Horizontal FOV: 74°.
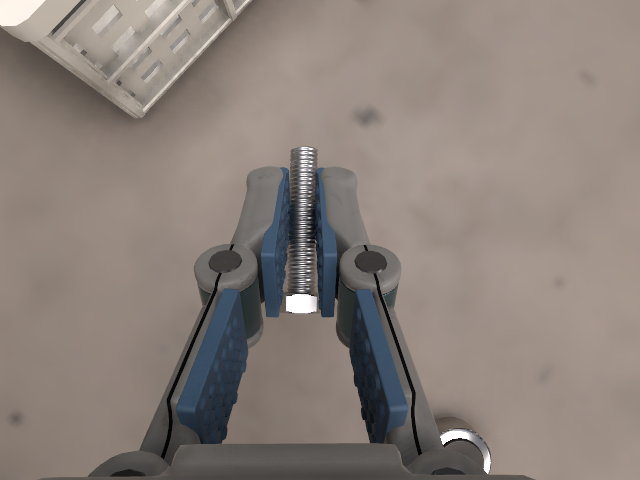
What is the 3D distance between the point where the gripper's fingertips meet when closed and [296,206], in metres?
0.01

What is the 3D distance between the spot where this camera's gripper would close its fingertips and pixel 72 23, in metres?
0.11

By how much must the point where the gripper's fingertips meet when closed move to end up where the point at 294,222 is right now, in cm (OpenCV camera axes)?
(-0.3, 0.0, 0.9)

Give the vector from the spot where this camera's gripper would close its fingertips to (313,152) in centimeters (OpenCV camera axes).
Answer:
(0.4, -2.5, 1.2)

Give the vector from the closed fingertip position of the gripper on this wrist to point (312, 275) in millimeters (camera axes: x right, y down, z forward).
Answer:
(3, 17, 9)

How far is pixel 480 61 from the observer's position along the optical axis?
0.24 meters

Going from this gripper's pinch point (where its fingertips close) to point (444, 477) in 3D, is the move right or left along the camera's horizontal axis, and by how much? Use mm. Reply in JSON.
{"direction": "right", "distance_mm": 22}

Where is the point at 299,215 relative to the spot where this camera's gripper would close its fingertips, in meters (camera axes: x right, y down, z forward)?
(-0.001, -0.003, 0.009)

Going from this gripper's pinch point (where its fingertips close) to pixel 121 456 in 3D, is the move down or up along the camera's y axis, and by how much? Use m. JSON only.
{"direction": "down", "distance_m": 0.039}

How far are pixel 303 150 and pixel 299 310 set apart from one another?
0.05 metres

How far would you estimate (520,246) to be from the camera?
23.6 cm

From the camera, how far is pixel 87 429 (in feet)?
0.75

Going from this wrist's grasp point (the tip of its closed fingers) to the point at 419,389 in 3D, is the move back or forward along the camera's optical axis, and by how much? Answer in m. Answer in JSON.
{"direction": "back", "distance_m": 0.051}

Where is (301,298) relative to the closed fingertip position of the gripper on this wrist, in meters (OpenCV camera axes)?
(0.000, 0.024, 0.002)

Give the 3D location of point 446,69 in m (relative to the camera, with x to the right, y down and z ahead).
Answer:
(0.070, -0.094, 0.236)

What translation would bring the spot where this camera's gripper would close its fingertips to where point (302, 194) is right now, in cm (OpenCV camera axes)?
(0.0, -1.0, 0.9)

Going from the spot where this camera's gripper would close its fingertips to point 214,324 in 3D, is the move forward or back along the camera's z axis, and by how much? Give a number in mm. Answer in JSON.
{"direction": "back", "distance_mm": 48}

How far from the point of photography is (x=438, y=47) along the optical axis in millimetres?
236
